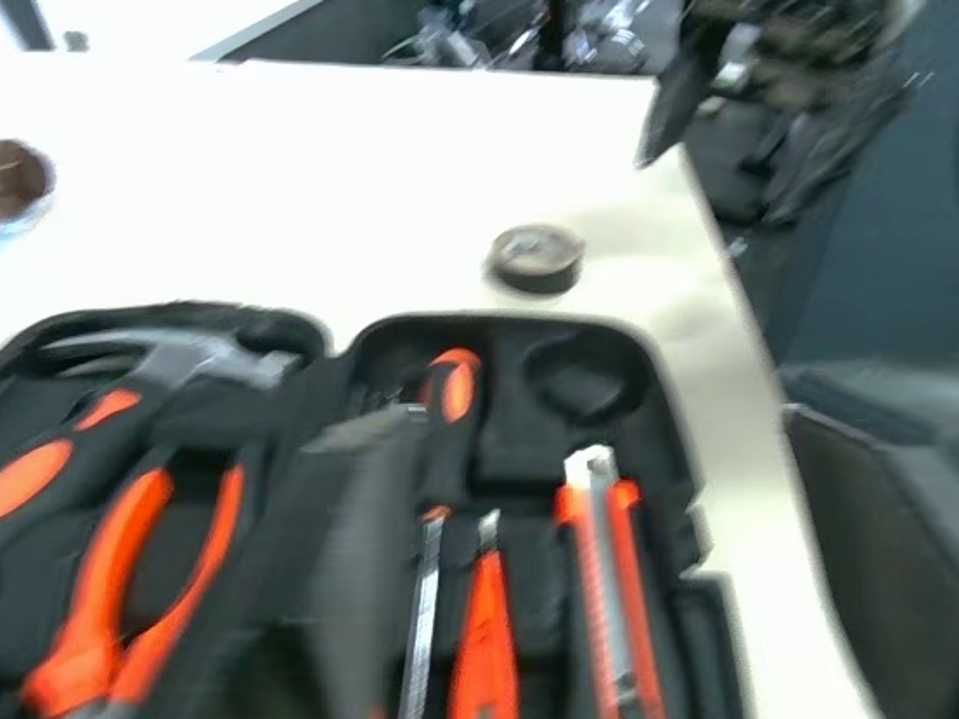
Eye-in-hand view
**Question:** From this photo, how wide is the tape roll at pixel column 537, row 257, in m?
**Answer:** About 0.052 m

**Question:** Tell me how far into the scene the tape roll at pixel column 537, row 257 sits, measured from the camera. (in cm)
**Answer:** About 39.7 cm

